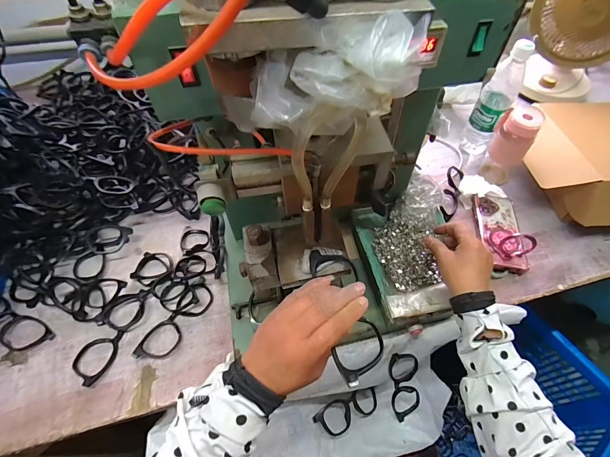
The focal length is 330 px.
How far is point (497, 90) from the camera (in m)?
0.636
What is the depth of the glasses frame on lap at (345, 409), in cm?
54.0
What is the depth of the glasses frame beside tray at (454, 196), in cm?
65.1
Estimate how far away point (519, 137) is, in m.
0.602
